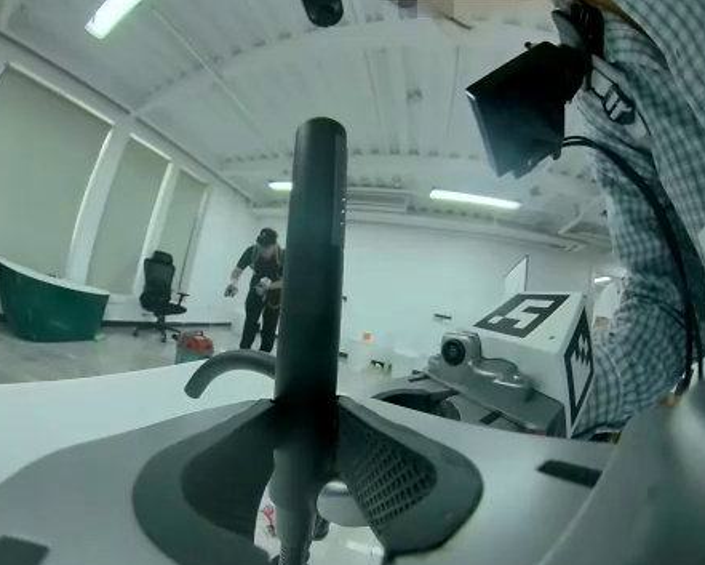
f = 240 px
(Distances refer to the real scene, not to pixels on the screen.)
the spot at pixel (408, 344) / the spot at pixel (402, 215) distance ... 233.3 centimeters
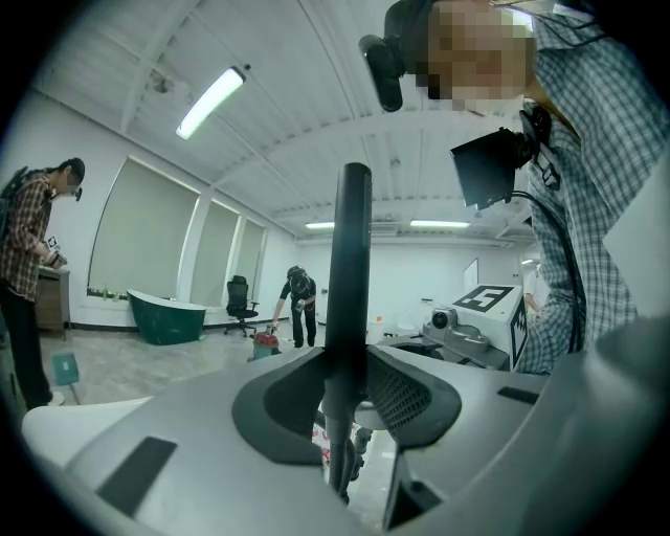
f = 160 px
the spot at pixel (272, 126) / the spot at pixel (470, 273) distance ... 403.1 centimeters
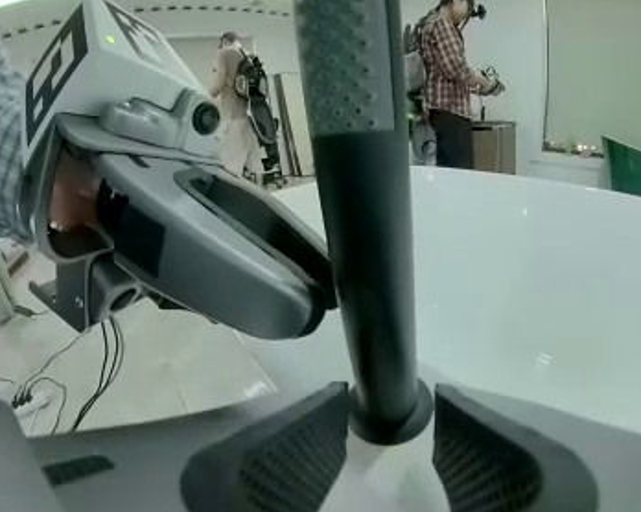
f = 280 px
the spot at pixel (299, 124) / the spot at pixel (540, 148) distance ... 399.4 centimeters
